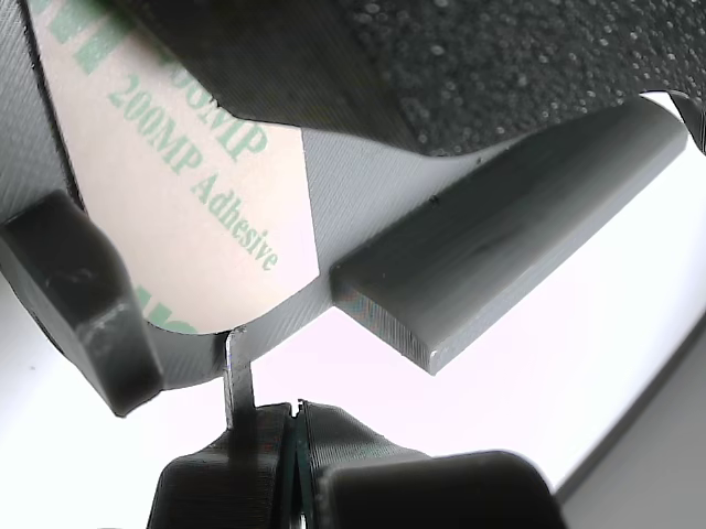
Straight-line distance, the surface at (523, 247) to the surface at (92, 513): 136 millimeters.
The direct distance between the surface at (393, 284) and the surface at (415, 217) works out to 15 millimeters.
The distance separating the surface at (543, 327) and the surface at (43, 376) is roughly 250 millimeters.
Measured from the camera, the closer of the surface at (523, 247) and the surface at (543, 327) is the surface at (523, 247).
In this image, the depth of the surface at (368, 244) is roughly 120 millimeters.
